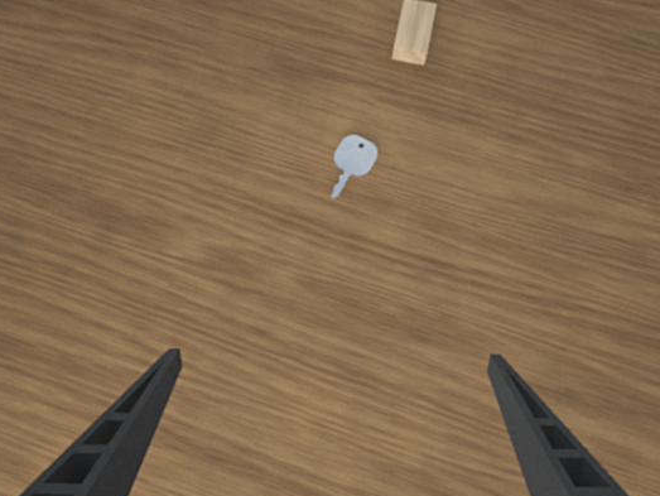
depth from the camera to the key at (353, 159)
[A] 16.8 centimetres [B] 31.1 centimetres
B
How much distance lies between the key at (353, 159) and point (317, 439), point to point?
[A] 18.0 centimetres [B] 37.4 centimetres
A
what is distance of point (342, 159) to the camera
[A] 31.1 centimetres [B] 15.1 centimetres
A
